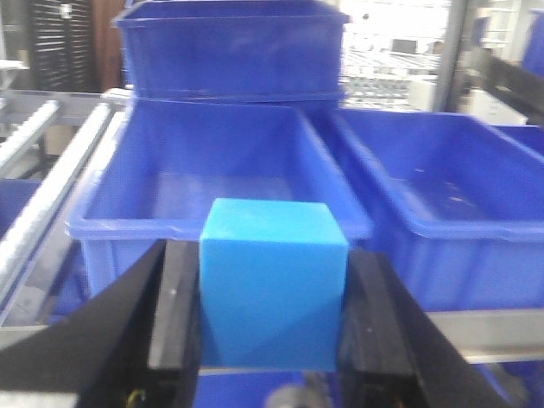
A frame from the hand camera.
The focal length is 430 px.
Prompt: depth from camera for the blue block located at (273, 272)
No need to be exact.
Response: Approx. 4 inches

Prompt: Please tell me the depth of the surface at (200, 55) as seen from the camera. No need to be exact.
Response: Approx. 34 inches

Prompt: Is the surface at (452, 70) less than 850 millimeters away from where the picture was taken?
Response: No

